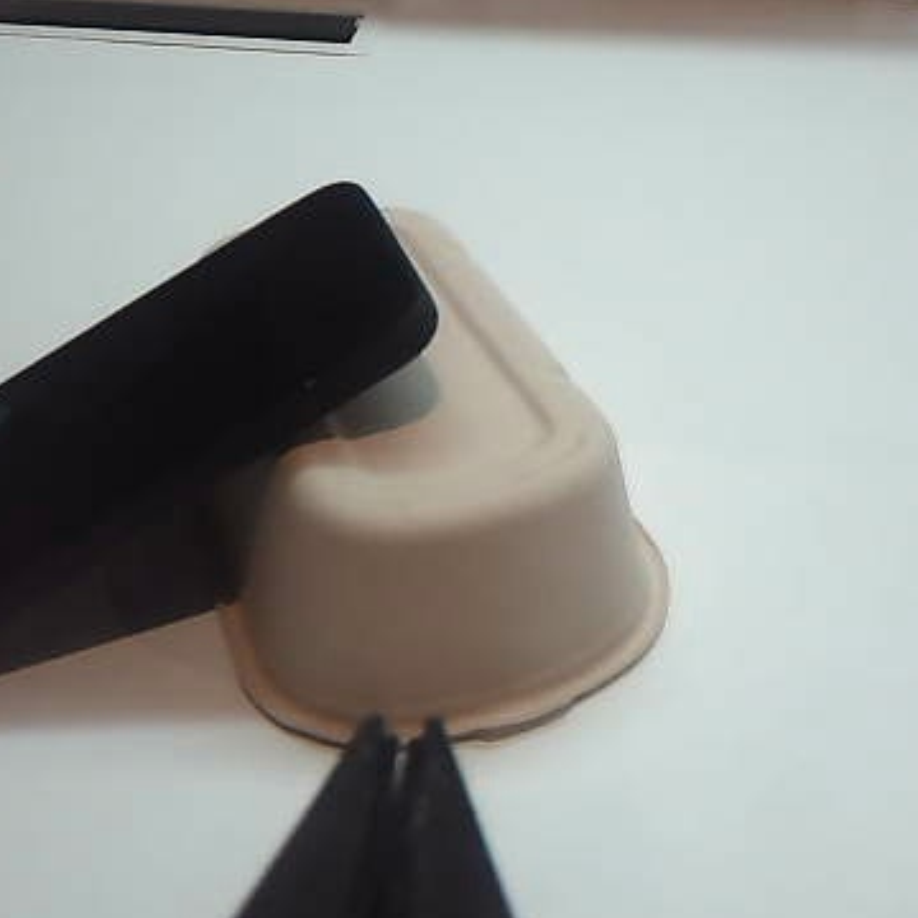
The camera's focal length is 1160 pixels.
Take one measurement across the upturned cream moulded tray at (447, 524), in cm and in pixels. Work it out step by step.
Physical size ≈ 10.4 cm
Edge pixels: (302, 444), (662, 631)
Size in pixels = √((662 - 302)² + (631 - 444)²) = 406 px
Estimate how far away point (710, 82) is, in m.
0.623
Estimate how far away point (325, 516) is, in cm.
25.9
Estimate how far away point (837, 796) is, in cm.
25.7
